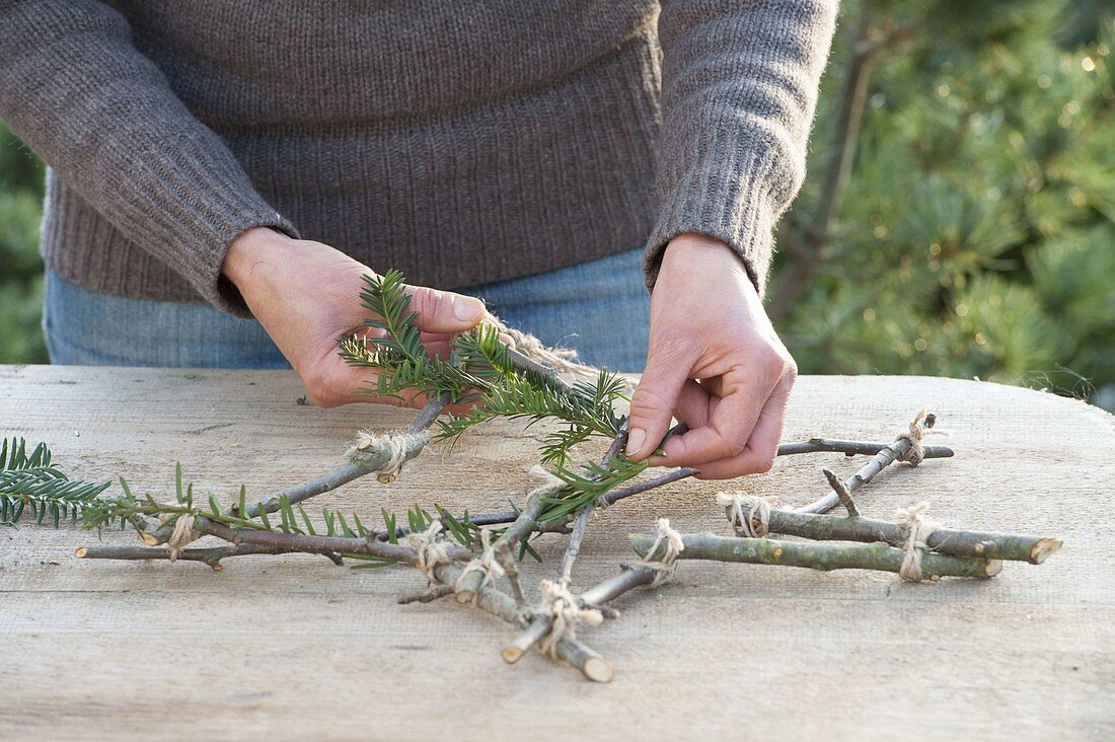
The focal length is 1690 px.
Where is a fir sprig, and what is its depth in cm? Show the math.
Location: (264, 521)
Edge pixels: (89, 505), (474, 531)
Span in the image = √((474 − 89)² + (531 − 505)²) = 386 px
True span ≈ 18.8 cm
Depth = focal length × true span ÷ span in the image = 1690 × 18.8 ÷ 386 = 82.3 cm
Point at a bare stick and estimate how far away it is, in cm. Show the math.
Location: (818, 553)
Edge pixels: (632, 540), (999, 567)
Span in the image = √((999 − 632)² + (567 − 540)²) = 368 px
True span ≈ 18.0 cm
Depth = focal length × true span ÷ span in the image = 1690 × 18.0 ÷ 368 = 82.7 cm
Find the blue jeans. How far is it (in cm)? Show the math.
Location: (225, 340)
Edge pixels: (47, 335), (649, 308)
Span in the image = √((649 − 47)² + (335 − 308)²) = 603 px
True span ≈ 43.2 cm
Depth = focal length × true span ÷ span in the image = 1690 × 43.2 ÷ 603 = 121.1 cm
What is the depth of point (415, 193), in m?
1.172
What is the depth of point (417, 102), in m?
1.144
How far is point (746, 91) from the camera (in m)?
1.013
